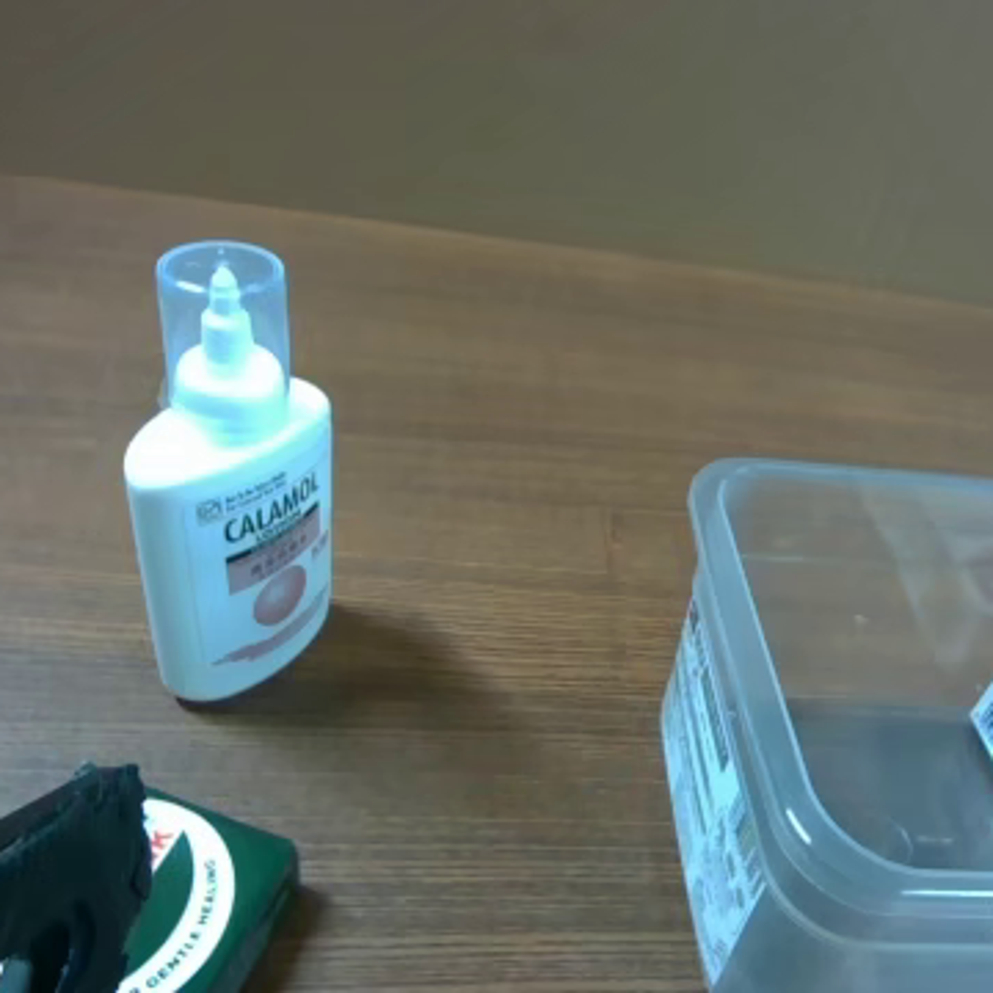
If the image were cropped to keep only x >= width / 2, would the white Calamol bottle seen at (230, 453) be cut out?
Yes.
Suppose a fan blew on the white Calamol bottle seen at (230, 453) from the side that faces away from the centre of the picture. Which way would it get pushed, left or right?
Right.
